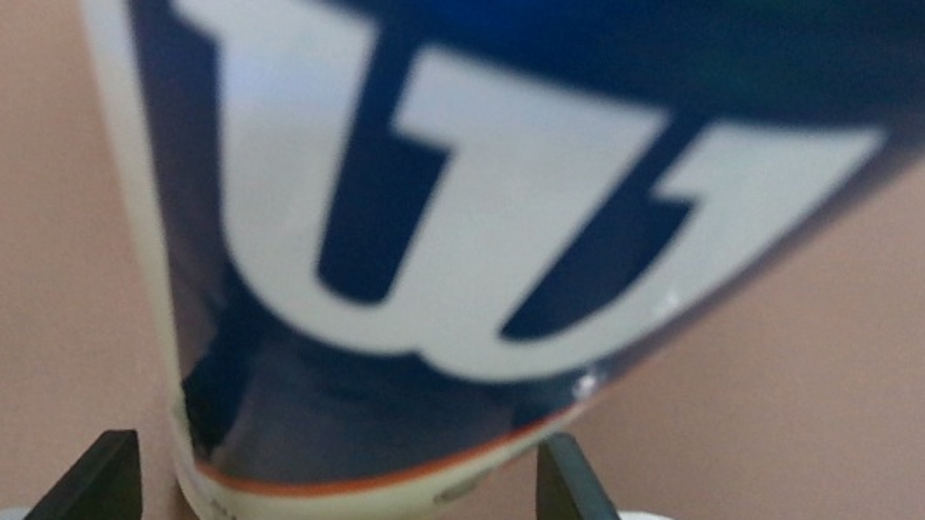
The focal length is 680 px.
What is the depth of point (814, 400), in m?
0.243
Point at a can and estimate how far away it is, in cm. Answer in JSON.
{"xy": [482, 77], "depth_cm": 10.5}
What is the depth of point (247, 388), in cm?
12.6
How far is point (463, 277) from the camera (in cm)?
11.6
